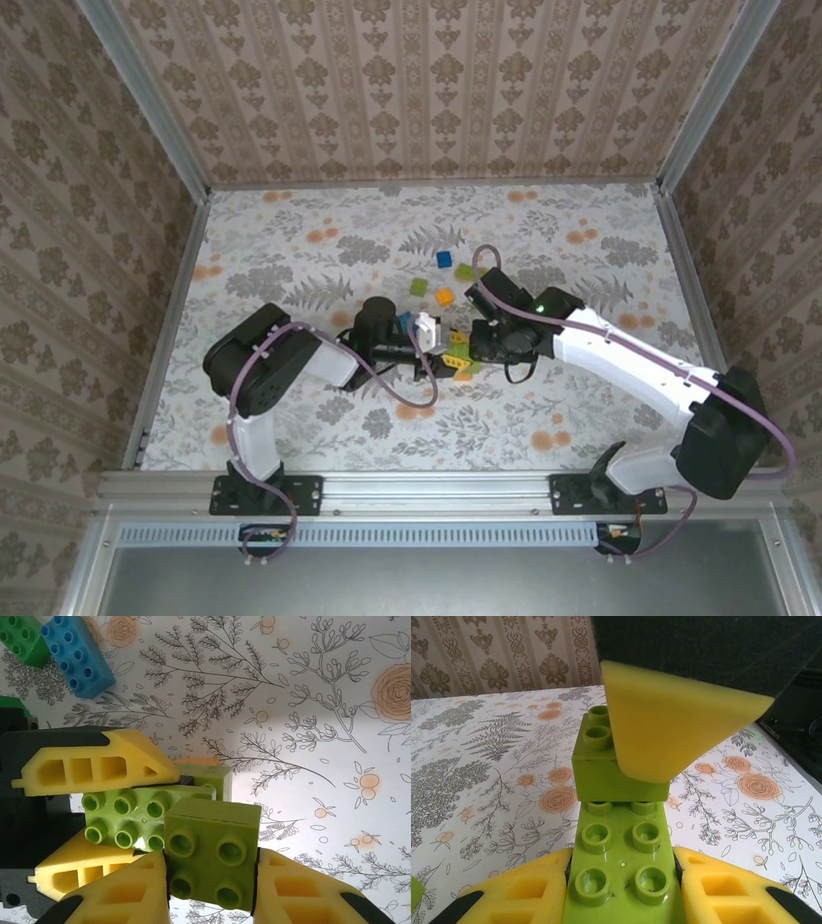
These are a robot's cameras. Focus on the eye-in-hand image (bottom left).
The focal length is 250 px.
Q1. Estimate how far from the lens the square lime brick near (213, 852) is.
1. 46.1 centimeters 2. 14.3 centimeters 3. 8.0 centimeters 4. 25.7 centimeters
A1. 3

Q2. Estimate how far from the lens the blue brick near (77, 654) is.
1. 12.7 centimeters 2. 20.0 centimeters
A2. 2

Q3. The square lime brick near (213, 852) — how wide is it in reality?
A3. 3.0 centimeters.

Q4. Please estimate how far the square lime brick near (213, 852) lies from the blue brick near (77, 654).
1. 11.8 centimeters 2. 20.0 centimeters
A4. 2

